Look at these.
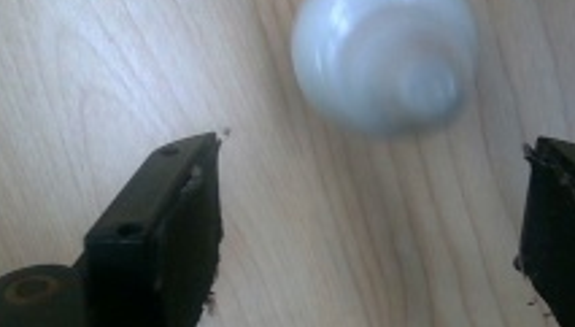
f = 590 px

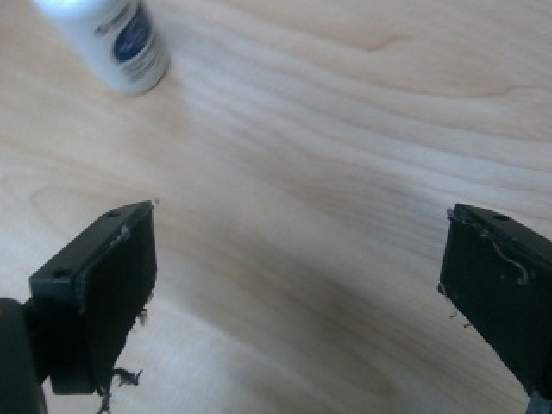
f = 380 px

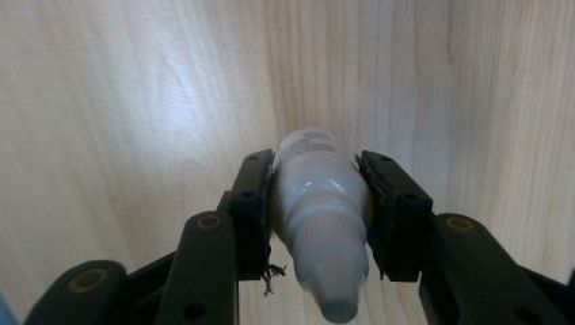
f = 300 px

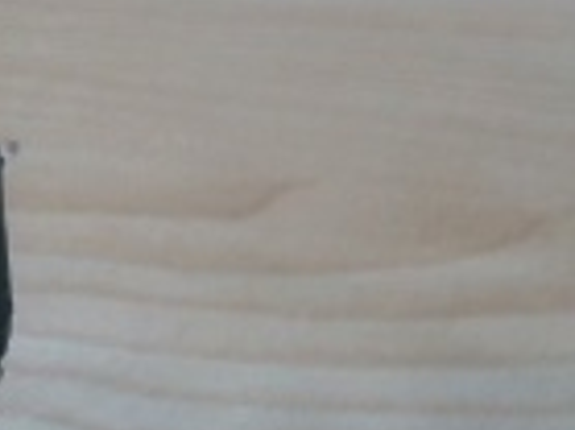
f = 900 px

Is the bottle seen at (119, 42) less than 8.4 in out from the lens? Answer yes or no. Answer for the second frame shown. yes
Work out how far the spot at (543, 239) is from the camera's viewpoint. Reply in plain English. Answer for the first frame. 3.7 in from the camera.
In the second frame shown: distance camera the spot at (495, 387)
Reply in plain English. Its depth is about 5.3 in.
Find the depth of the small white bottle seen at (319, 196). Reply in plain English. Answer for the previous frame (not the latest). Its depth is about 3.0 in.
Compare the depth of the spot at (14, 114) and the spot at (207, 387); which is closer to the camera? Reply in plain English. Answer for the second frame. Looks like the spot at (207, 387).
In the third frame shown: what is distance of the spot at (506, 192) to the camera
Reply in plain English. It's 6.4 in away.
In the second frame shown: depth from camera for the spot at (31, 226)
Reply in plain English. About 5.7 in.
